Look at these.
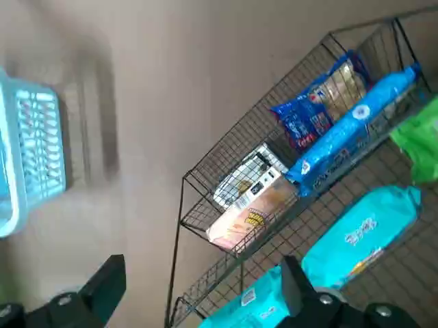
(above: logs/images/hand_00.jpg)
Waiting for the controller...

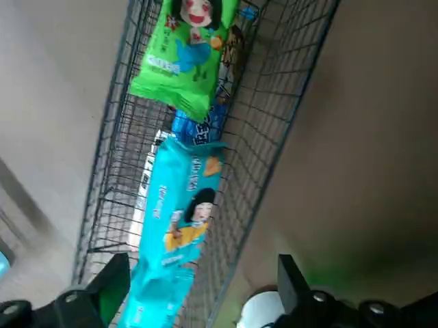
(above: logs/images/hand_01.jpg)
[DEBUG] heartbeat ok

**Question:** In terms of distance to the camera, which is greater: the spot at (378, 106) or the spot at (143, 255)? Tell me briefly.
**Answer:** The spot at (378, 106) is further away.

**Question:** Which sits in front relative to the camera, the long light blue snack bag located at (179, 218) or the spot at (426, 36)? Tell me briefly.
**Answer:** I'd say the long light blue snack bag located at (179, 218).

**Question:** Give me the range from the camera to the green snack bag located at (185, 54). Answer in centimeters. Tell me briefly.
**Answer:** Roughly 16.4 cm.

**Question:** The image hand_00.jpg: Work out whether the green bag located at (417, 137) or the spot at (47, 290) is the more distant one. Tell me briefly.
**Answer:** The spot at (47, 290) sits farther back.

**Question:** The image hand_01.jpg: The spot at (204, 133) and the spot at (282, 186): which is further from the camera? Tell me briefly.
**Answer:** The spot at (282, 186) is further.

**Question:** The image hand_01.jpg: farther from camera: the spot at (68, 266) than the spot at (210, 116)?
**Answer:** yes

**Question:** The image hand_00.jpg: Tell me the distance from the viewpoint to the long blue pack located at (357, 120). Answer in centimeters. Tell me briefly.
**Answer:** Somewhere near 37.2 cm.

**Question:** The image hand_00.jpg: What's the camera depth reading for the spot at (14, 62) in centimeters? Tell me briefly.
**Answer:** The camera is 61.8 cm from the spot at (14, 62).

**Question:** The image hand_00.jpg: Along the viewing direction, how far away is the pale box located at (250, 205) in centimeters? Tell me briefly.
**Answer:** The pale box located at (250, 205) sits about 40.8 cm away.

